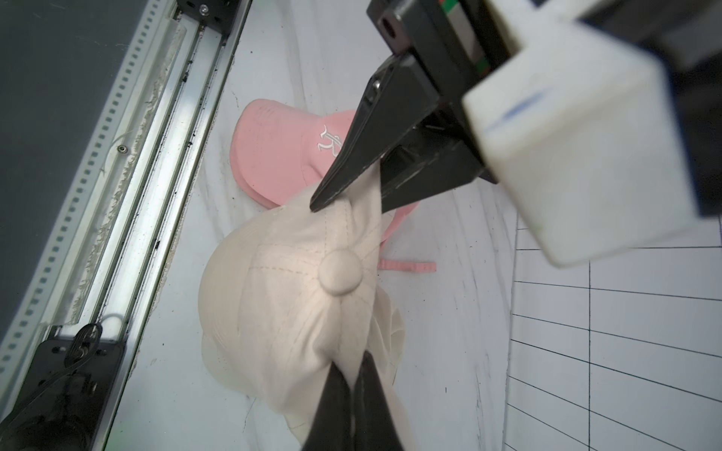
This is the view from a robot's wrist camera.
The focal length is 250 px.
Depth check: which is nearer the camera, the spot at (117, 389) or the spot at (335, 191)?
The spot at (335, 191)

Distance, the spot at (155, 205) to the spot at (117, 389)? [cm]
Around 20.1 cm

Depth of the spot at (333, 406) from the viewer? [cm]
Around 6.9 cm

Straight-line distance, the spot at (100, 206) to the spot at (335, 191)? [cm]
Around 32.3 cm

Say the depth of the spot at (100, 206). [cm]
Around 29.1 cm

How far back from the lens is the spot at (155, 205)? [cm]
Around 31.8 cm

